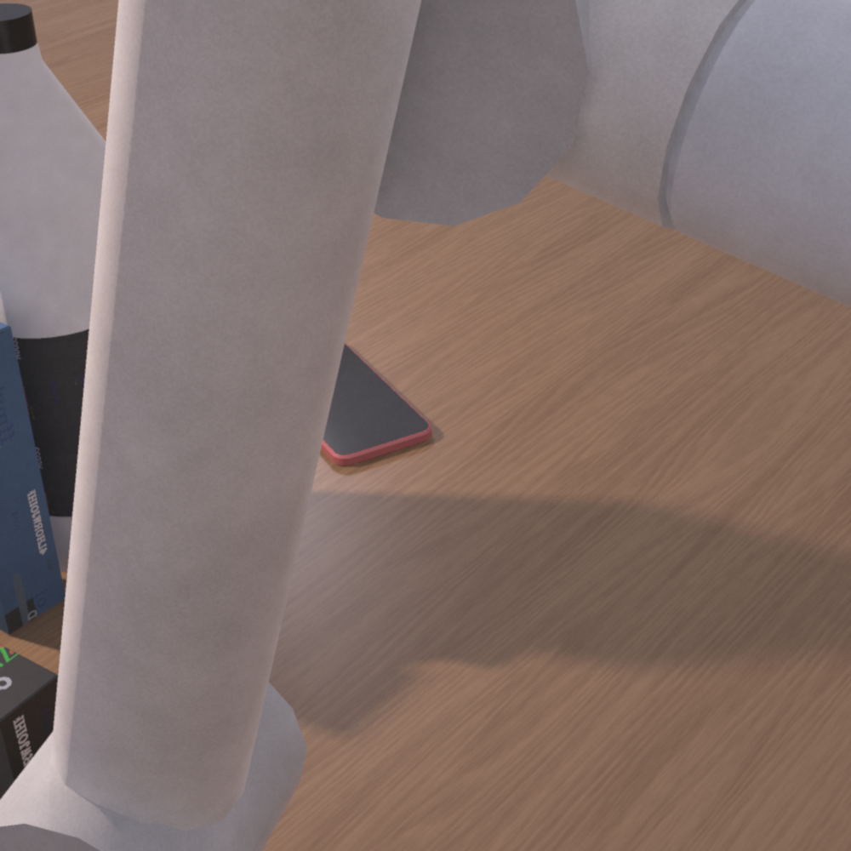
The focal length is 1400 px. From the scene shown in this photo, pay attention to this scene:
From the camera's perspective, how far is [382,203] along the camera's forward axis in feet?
1.087

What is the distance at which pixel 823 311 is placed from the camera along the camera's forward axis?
3.469 feet

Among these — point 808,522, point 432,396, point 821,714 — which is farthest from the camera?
point 432,396

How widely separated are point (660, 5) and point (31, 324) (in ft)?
1.625

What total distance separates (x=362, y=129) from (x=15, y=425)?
1.562 feet

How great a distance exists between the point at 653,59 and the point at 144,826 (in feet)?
0.857

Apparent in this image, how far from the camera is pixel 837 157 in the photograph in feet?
0.916

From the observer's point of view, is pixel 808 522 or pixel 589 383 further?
pixel 589 383

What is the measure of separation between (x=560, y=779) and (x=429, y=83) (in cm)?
43.8

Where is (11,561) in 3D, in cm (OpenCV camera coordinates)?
(-22.1, 7.2, 74.6)

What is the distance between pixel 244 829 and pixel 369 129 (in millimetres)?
246

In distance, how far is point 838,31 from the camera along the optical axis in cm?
28.5

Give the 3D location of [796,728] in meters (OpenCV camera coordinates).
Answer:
(0.184, 0.151, 0.693)

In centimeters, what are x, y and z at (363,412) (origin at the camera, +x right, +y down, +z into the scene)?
(-4.1, -0.9, 93.3)

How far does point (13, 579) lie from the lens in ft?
2.463

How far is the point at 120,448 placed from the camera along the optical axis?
33.3 centimetres

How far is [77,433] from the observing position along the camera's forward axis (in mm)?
758

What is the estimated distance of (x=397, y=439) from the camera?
90.5 centimetres

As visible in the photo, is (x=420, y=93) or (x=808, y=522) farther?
(x=808, y=522)

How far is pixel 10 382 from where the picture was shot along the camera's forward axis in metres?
0.705

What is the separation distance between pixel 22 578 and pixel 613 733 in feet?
1.066

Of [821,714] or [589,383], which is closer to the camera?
[821,714]

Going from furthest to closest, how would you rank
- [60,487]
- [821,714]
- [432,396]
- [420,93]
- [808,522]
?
[432,396] > [808,522] > [60,487] > [821,714] > [420,93]
